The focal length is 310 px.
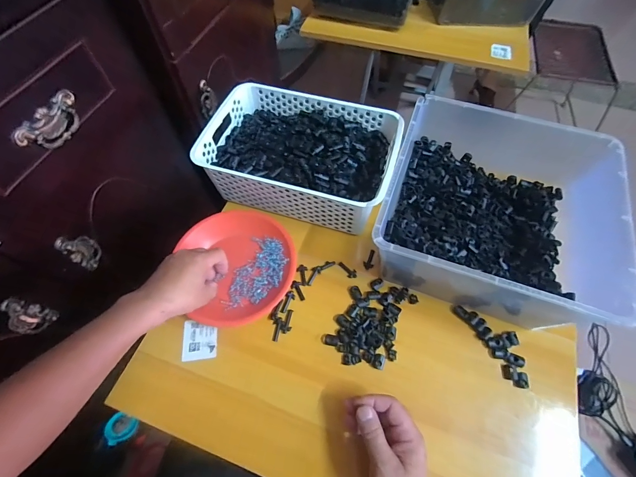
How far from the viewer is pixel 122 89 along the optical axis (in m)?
0.512

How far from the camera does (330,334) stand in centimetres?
46.5

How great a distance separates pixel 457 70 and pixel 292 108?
143.5 centimetres

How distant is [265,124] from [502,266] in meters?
0.471

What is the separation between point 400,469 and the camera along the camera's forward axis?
32.7 cm

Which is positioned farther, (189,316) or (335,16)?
(335,16)

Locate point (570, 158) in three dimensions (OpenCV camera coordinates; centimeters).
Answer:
(43.4, -13.7, 54.0)

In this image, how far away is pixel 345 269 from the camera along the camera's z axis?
51.5 centimetres

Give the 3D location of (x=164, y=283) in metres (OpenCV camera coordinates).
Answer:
(-0.193, 0.057, 0.396)

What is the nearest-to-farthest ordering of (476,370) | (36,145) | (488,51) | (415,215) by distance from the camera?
(36,145) → (476,370) → (415,215) → (488,51)

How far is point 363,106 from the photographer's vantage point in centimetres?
55.5

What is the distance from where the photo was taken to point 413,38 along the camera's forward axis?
2.948 feet

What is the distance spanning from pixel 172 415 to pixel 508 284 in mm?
447

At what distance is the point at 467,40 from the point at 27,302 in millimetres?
1120

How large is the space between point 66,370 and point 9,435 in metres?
0.061

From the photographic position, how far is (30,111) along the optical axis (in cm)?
36.2

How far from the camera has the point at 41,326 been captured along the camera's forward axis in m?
0.462

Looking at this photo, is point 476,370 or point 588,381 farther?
point 588,381

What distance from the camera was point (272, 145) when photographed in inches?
21.00

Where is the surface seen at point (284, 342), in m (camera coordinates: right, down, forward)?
(-0.050, 0.153, 0.460)

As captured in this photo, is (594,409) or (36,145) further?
(594,409)

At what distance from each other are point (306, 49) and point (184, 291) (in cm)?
159.8

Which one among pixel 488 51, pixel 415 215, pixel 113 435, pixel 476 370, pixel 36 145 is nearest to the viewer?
pixel 36 145
